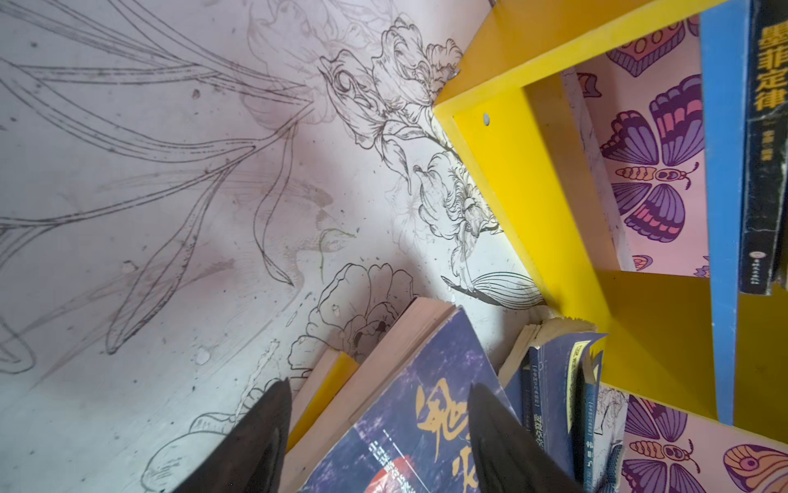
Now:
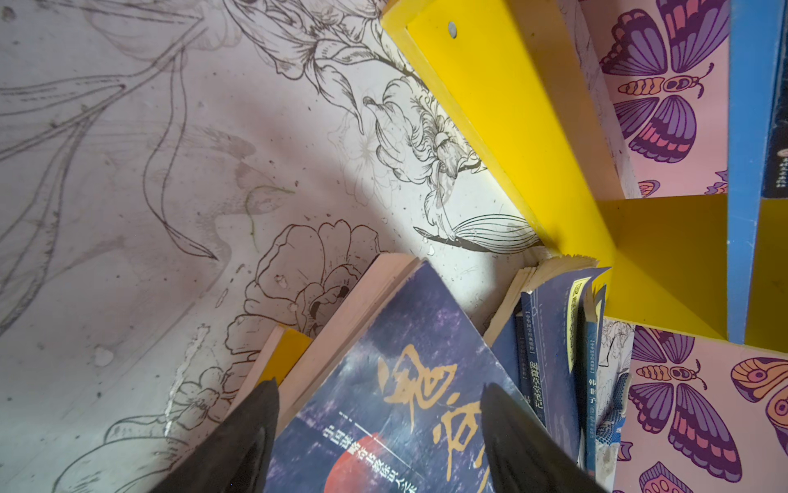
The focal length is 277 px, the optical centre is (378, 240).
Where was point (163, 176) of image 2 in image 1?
[268, 215]
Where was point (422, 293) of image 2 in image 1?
[456, 335]
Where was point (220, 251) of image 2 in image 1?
[296, 279]
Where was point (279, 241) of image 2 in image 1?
[339, 276]
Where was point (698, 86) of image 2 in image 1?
[686, 180]
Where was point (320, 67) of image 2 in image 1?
[386, 140]
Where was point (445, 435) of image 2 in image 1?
[462, 469]
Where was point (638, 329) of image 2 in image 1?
[631, 400]
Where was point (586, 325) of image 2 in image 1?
[585, 387]
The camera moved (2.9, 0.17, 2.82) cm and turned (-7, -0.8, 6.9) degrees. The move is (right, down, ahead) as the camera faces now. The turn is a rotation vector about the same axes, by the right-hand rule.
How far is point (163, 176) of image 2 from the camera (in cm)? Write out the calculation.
Match in image 1: (268, 215)
Lens distortion: small
Without the rotation = (268, 215) rotated by (7, 0.8, -6.9) degrees = (266, 194)
Disparity in x = 266 - 163 = 103 px
Pixels from centre = 266 - 378 = -112 px
Depth = (focal length * move right - pixels from centre * move ahead) / disparity = (277 * 2.9 - (-112) * 2.82) / 103 = (803.3 - (-315.84)) / 103 = 1119.14 / 103 = 10.9 cm
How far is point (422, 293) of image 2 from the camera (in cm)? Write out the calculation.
Match in image 1: (456, 335)
Lens distortion: small
Without the rotation = (456, 335) rotated by (7, 0.8, -6.9) degrees = (466, 289)
Disparity in x = 466 - 422 = 44 px
Pixels from centre = 466 - 378 = 88 px
Depth = (focal length * move right - pixels from centre * move ahead) / disparity = (277 * 2.9 - 88 * 2.82) / 44 = (803.3 - 248.16) / 44 = 555.14 / 44 = 12.6 cm
